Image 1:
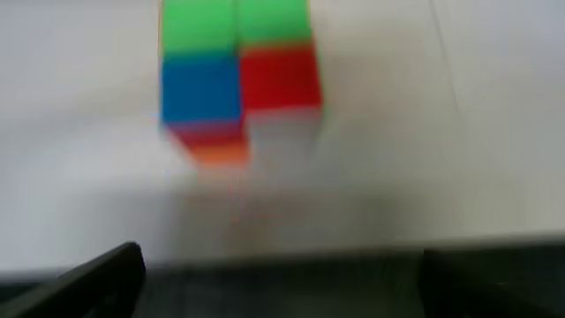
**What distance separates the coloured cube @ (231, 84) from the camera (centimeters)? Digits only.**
9.6

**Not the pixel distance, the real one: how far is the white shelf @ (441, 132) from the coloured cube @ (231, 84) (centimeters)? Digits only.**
11.5

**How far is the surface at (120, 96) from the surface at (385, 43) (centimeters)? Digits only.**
14.7

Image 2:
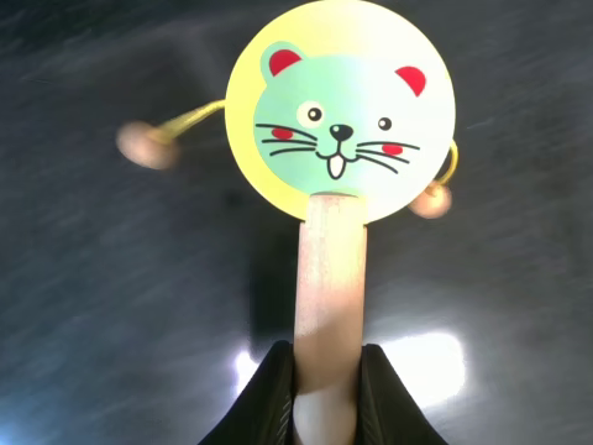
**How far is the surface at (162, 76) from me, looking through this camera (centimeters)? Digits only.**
19.2

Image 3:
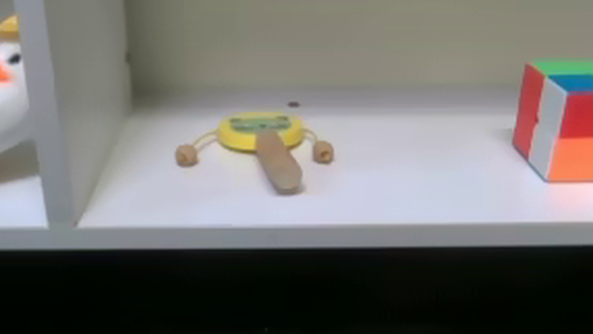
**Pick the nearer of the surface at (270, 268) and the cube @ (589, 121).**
cube @ (589, 121)

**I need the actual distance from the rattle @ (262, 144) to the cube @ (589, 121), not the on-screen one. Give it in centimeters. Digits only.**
16.8

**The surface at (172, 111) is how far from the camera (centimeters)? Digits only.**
45.0

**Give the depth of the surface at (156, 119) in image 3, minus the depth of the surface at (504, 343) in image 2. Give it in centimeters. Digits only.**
25.5

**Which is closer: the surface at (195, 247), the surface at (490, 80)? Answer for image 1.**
surface at (195, 247)

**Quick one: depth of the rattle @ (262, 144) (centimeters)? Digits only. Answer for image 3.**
38.4

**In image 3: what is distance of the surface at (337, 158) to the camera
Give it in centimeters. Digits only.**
38.7

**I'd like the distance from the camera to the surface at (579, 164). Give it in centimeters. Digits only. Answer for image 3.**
35.7

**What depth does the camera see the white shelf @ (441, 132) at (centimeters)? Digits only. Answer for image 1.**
15.1

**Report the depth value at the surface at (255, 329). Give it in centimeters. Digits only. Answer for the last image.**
38.0

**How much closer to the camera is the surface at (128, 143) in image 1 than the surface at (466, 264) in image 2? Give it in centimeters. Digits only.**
4.3

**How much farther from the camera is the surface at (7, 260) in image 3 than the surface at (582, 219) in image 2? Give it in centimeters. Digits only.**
24.2

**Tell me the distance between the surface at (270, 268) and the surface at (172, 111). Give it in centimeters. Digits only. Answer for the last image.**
12.5

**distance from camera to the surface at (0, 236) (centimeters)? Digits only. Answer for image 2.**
18.8

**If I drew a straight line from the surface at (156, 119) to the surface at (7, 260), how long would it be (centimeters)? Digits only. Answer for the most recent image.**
13.4

